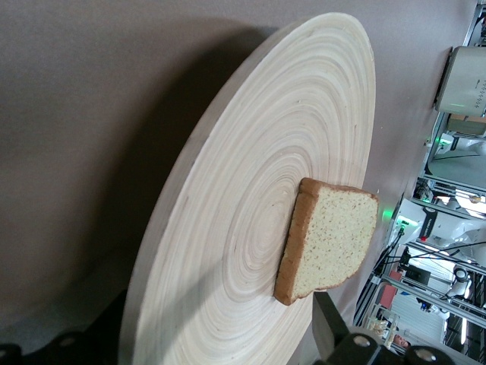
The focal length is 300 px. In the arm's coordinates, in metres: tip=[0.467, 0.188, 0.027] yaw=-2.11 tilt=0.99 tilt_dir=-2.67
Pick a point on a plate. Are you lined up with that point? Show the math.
Plate: at (250, 191)
Spot straight below the gripper: (206, 283)
Gap right in the image: about 0.051 m
Gap up in the image: about 0.036 m
Image right, in the arm's axes = (cos(yaw), sin(yaw)) = (cos(-2.11), sin(-2.11)) = (-0.513, -0.858)
Image up, in the arm's axes = (-sin(yaw), cos(yaw)) = (0.858, -0.513)
Move = gap right * image right + gap up * image up = 0.051 * (-0.513, -0.858) + 0.036 * (0.858, -0.513) = (0.005, -0.062) m
Goal = tip + move = (0.467, 0.188) + (0.005, -0.062) = (0.472, 0.126) m
Length of the move = sqrt(0.005^2 + (-0.062)^2) = 0.062 m
Lined up (within 0.02 m)? 0.062 >= 0.02, so no
